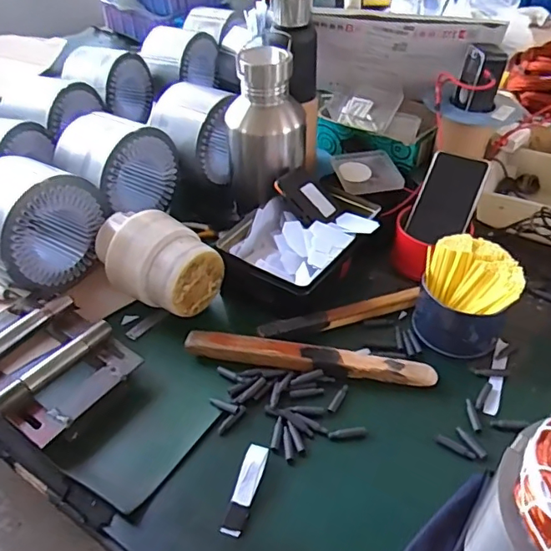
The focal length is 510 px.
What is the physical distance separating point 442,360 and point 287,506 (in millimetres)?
251

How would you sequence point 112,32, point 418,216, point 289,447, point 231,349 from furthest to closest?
point 112,32
point 418,216
point 231,349
point 289,447

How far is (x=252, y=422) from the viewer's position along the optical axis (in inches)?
21.16

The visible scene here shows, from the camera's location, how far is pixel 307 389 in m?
0.565

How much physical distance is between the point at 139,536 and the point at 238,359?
0.662ft

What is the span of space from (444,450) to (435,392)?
7.0cm

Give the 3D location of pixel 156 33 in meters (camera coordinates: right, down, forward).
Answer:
(-0.255, -0.518, 1.103)

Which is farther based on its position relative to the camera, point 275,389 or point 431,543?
point 275,389

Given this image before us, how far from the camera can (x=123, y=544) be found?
0.452 m

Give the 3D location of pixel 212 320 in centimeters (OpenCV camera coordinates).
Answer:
(-8.2, 5.8, 66.7)

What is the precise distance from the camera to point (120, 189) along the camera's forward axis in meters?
0.736

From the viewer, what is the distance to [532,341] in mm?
628

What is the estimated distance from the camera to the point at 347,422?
0.545 m

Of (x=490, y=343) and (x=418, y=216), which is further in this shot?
(x=418, y=216)

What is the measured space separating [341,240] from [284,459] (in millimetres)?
307

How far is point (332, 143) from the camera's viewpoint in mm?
970

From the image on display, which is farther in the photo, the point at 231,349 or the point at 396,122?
the point at 396,122

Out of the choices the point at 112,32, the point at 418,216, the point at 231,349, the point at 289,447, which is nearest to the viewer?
the point at 289,447

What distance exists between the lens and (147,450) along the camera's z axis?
51.7 centimetres

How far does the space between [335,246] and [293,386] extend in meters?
0.208

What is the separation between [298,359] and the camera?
1.902 feet

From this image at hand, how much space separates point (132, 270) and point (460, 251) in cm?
38.5

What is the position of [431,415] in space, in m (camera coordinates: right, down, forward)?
(0.165, 0.148, 0.545)
